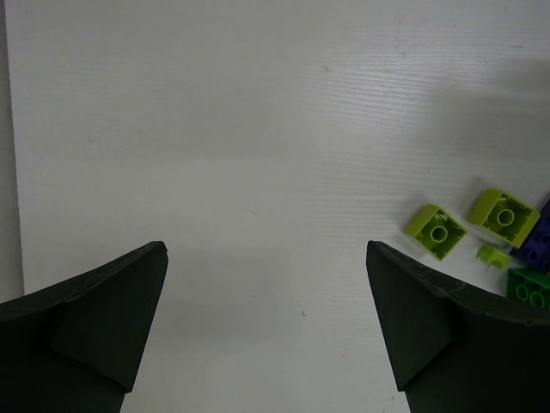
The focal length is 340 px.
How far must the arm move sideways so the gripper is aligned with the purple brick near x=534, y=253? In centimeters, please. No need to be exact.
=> right: 22cm
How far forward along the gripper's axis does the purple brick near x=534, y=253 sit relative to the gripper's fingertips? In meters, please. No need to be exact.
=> about 0.06m
